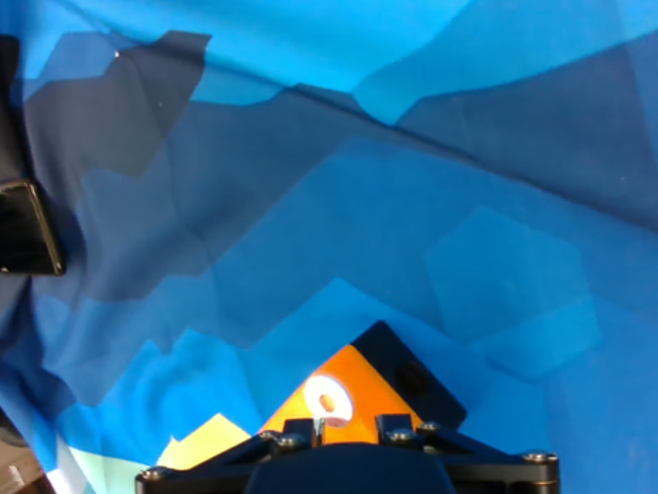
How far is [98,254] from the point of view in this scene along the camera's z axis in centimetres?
48.1

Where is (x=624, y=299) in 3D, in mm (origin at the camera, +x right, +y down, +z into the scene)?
(127, 22, 270)

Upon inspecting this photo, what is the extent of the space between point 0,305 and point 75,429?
0.13 m

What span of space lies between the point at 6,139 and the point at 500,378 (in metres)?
0.39

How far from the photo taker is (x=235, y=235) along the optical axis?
0.40 metres

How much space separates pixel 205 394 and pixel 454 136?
0.29 m

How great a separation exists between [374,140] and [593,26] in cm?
11.3

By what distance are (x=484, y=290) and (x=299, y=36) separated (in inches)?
5.95

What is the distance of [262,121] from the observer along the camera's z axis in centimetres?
35.4

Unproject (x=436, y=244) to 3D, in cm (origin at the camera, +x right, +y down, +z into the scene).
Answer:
(5.4, -0.1, 31.6)

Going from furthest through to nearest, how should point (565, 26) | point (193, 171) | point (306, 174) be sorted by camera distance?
point (193, 171)
point (306, 174)
point (565, 26)

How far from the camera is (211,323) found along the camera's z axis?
44.2 centimetres

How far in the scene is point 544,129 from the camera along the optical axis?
0.26m

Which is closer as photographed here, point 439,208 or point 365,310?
point 439,208

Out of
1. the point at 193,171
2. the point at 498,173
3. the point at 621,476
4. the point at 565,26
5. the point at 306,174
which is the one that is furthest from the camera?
the point at 193,171

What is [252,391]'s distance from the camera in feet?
1.45

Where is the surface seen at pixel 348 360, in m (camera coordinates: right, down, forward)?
(0.010, 0.057, 0.319)

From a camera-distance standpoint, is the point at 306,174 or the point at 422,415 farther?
the point at 306,174

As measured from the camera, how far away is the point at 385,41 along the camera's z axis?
0.29 metres

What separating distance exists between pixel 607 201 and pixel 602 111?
0.04 metres

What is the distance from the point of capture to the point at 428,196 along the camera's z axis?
12.18 inches

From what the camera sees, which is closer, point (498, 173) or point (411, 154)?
point (498, 173)

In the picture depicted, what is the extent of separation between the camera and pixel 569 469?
31.6 centimetres
